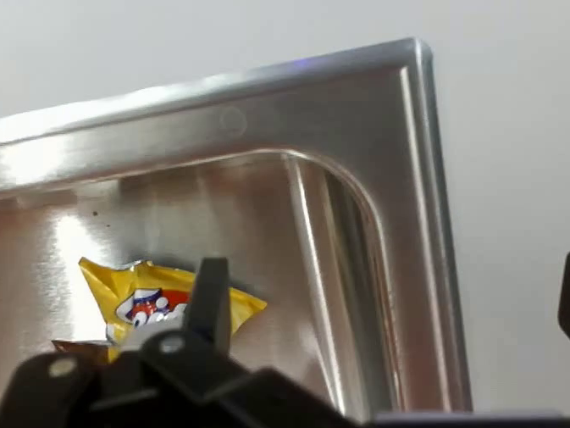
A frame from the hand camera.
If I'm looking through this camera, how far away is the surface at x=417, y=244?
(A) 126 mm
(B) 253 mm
(B)

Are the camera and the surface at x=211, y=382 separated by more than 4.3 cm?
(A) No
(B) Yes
(B)

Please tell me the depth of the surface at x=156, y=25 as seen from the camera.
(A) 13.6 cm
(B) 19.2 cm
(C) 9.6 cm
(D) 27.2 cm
(D)

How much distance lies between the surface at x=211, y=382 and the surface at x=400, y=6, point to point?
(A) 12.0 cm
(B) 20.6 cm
(B)

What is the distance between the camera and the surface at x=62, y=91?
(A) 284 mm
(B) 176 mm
(A)

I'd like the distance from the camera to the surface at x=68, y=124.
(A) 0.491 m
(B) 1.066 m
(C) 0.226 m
(C)

